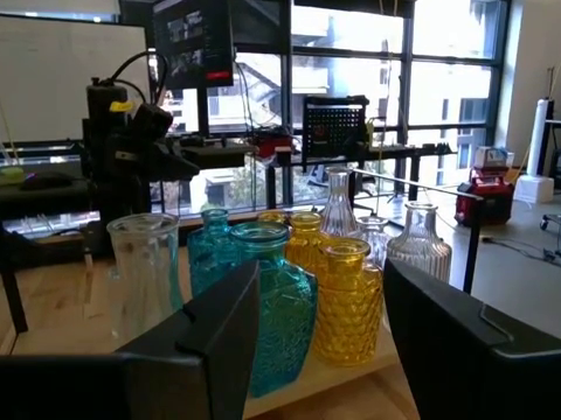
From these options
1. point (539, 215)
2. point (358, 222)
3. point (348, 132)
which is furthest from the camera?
point (539, 215)

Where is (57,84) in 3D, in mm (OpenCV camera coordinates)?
(-1481, -836, 2535)

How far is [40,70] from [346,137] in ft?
6.77

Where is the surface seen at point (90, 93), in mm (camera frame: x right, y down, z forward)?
(-293, -179, 588)

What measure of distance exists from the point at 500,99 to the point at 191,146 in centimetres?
433.5

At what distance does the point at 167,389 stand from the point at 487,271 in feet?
9.76

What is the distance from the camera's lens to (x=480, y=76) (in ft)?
14.05

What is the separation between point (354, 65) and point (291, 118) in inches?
33.74

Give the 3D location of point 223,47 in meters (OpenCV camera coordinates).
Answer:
(-0.171, -0.494, 1.151)

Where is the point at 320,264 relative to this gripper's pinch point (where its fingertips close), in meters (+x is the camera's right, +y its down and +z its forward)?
(0.021, 0.027, 0.207)

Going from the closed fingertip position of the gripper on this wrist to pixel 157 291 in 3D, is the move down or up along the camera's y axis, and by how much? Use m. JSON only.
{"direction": "down", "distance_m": 0.039}

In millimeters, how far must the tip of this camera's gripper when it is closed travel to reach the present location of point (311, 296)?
177

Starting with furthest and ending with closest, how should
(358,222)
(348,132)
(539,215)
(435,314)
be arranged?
(539,215) → (348,132) → (358,222) → (435,314)

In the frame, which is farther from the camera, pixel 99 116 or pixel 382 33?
pixel 382 33

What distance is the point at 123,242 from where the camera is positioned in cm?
24.9

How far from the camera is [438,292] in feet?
0.26

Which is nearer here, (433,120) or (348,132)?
(348,132)

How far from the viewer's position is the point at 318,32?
3.62 m

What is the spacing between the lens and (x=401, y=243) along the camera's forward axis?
0.35 m

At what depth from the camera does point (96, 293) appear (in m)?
0.56

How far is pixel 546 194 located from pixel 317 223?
4997 mm

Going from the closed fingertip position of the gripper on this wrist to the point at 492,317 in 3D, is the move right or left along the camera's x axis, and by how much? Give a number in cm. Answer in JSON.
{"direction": "right", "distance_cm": 2.6}

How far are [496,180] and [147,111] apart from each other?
388.4 centimetres

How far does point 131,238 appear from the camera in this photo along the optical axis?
0.25 metres

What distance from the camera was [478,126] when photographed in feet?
14.55

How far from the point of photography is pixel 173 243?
0.867 ft

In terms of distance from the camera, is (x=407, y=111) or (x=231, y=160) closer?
(x=231, y=160)
